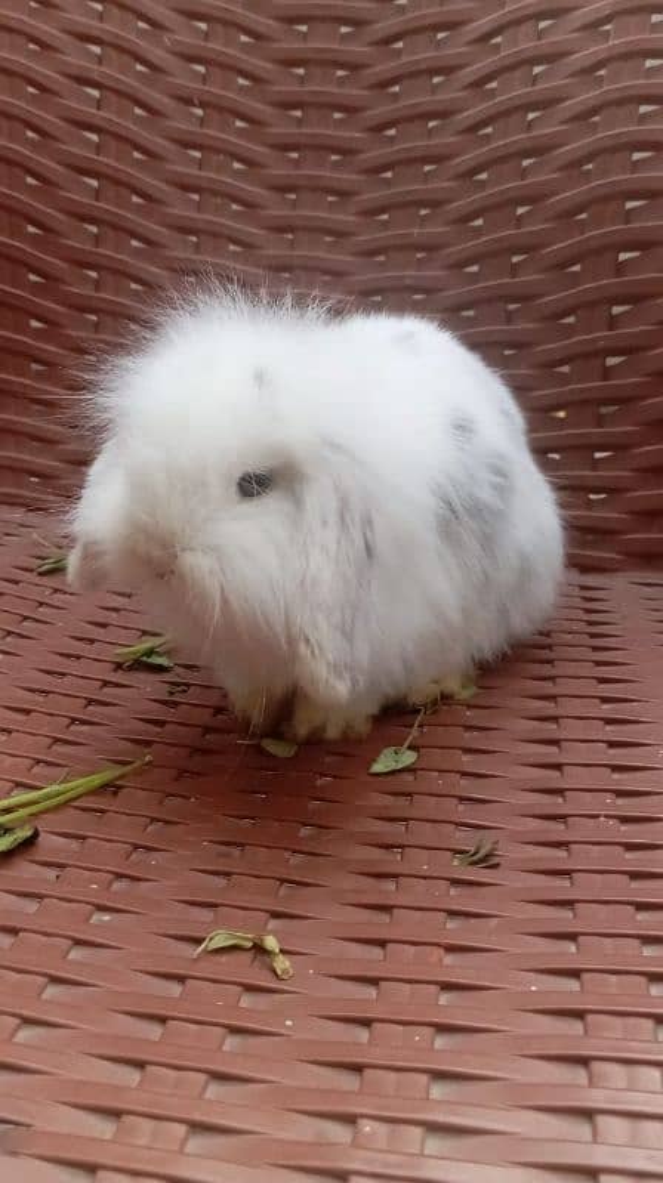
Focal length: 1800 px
Please estimate the real-world length of the dried leaf piece at 249,944, taking its longest visible dimension.
(1) 0.033 m (2) 0.019 m
Answer: (1) 0.033 m
Judging from the image, how far is the white fluffy rabbit at 318,506 from the dried leaf piece at 249,944?
(1) 0.093 m (2) 0.027 m (3) 0.172 m (4) 0.050 m
Answer: (3) 0.172 m
Estimate how far from the lens the dried leaf piece at 249,944 is.
(1) 1.488 m (2) 3.267 m (3) 0.678 m
Answer: (3) 0.678 m
